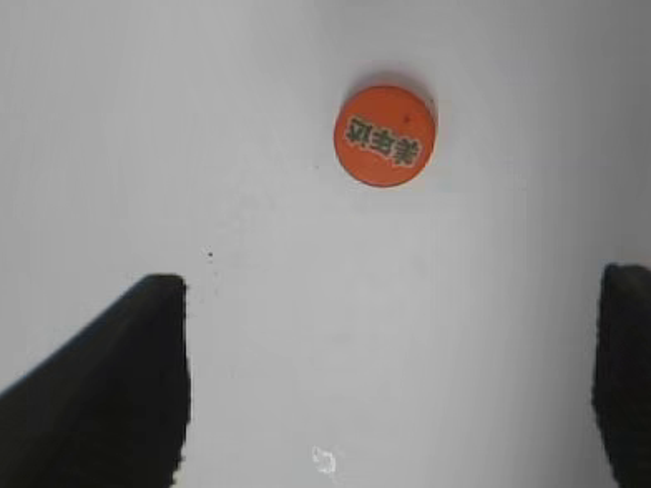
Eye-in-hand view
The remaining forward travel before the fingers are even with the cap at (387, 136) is 10.9 cm.
